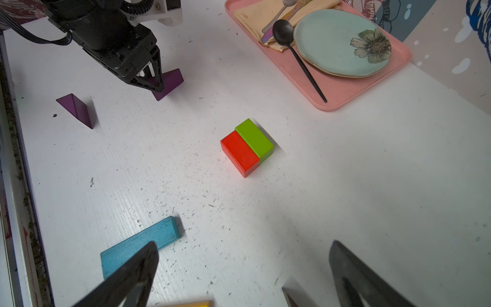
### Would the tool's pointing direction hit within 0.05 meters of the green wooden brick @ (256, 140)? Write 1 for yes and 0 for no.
1

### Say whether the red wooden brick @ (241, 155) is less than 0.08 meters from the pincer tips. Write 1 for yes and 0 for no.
0

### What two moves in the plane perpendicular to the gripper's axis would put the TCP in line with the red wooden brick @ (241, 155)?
0.006 meters left, 0.027 meters down

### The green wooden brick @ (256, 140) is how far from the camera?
0.259 meters

